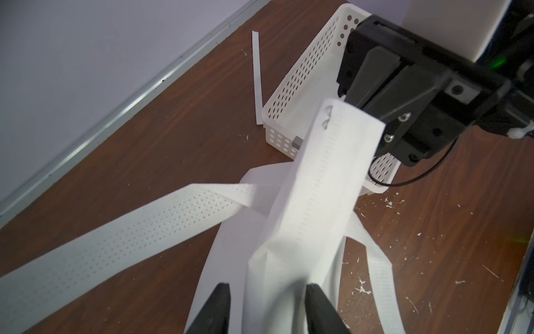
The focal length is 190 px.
What left-right shift would put the TCP in line with the white perforated basket at [308, 84]?
a: left by 9.0cm b: right by 9.0cm
Answer: b
For alignment with the white tape strip at [258, 99], would you move the gripper left or right?
a: right b: left
Answer: b
Is the white tape strip at [258, 99] beyond where the jaws end up after a 21cm advance along their pointing direction?
a: No b: Yes
Answer: b
